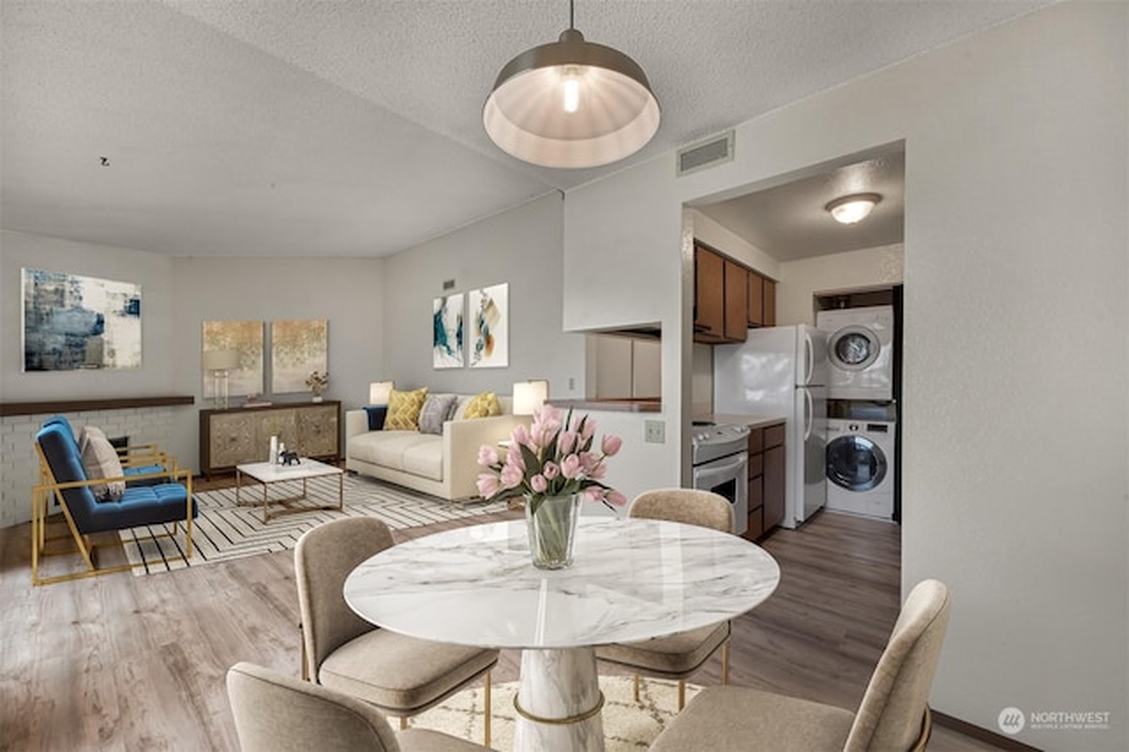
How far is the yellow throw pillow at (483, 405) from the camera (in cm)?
504.3
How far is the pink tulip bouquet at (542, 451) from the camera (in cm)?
129.2
